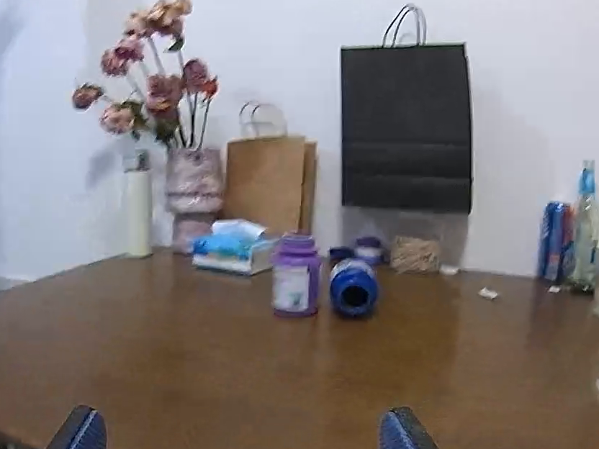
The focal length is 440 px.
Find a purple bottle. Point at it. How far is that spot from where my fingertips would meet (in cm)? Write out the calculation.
Where the fingertips would meet: at (246, 412), depth ≈ 12.9 cm
Purple bottle: at (294, 255), depth ≈ 54.8 cm
Ahead = object depth - fingertip depth = 54.8 - 12.9 = 41.9 cm
Right of the fingertips ≈ 6.3 cm
Down from the fingertips ≈ -8.0 cm
Distance = sqrt(ahead^2 + right^2 + down^2) = sqrt(41.9^2 + 6.3^2 + (-8.0)^2) = 43.1 cm
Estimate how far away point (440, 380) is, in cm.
37.9
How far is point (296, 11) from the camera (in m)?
0.857
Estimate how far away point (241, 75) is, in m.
0.944
